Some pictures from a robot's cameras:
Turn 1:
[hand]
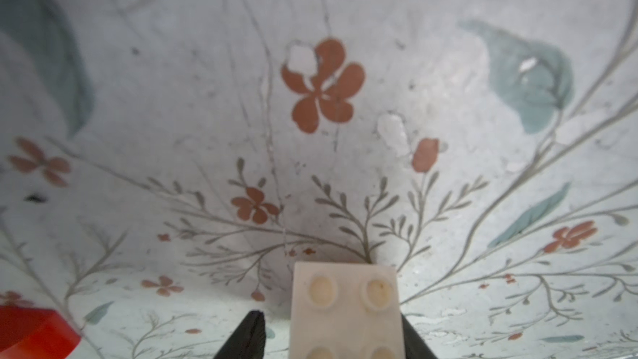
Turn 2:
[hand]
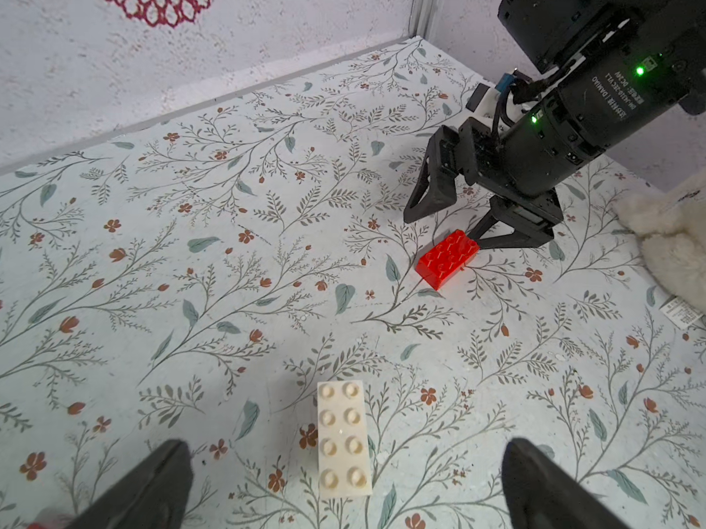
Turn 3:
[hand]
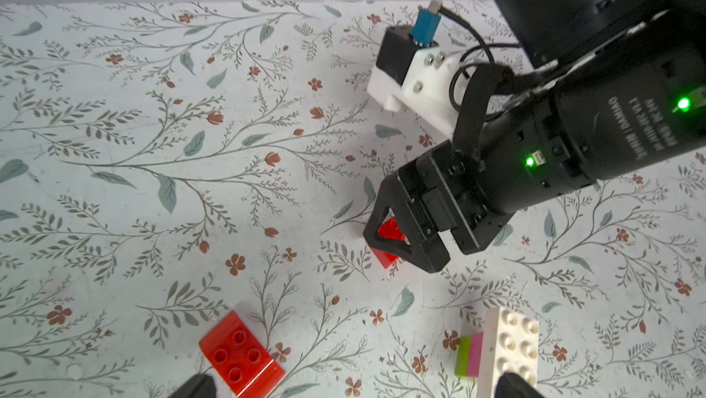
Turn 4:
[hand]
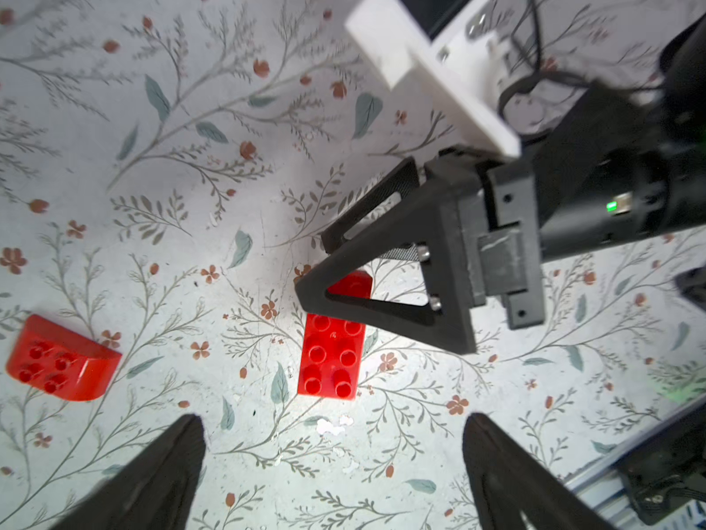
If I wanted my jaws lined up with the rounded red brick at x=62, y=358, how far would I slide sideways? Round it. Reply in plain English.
Approximately 7 inches to the left.
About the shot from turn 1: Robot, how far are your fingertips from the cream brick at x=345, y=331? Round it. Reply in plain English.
1 inch.
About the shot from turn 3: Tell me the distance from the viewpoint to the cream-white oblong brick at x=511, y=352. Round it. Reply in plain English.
8 inches, roughly.
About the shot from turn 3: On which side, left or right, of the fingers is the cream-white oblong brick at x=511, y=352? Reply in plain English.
Should be right.
